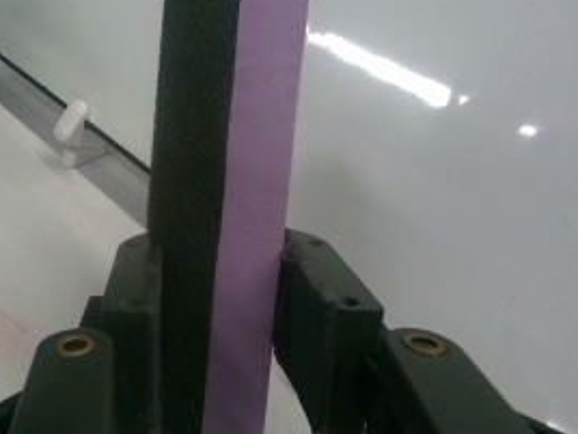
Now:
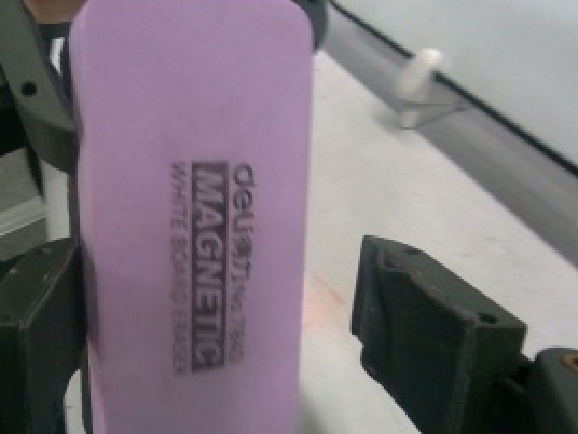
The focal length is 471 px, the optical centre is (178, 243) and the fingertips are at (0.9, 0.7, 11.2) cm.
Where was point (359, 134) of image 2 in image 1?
[29, 172]
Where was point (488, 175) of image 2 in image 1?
[135, 208]
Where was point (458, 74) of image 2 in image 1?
[102, 124]
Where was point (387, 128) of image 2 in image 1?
[52, 167]
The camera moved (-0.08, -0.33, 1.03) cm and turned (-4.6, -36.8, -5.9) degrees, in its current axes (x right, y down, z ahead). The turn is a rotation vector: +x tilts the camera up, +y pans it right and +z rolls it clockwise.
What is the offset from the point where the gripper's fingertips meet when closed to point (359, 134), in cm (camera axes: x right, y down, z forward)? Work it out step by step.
In image 1: (29, 172)
Lens distortion: small
Without the rotation = (29, 172) rotated by (4.6, 36.8, 5.9) degrees = (353, 131)
Disparity in x = 353 - 359 = -6 px, too small to triangulate
Depth ≈ 23.1 cm
Right of the camera = (x - centre x) × depth / focal length = (359 - 178) × 23.1 / 471 = 8.9 cm
Down from the camera = (y - centre y) × depth / focal length = (134 - 243) × 23.1 / 471 = -5.3 cm
From the fingertips = (right, down, depth) - fingertips = (8.9, -5.3, 23.1) - (0.9, 0.7, 11.2) = (8.0, -6.0, 11.9) cm
Would closing now pinch that exact spot? no
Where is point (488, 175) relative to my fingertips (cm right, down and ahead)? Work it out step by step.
In image 1: (135, 208)
Lens distortion: small, but the parallax is too slight for a reliable depth
Depth ≈ 19.2 cm
Right of the camera ≈ 12.8 cm
Down from the camera ≈ -2.8 cm
From the fingertips = (right, down, depth) - fingertips = (12.8, -2.8, 19.2) - (0.9, 0.7, 11.2) = (11.9, -3.5, 8.0) cm
Would closing now pinch that exact spot? no
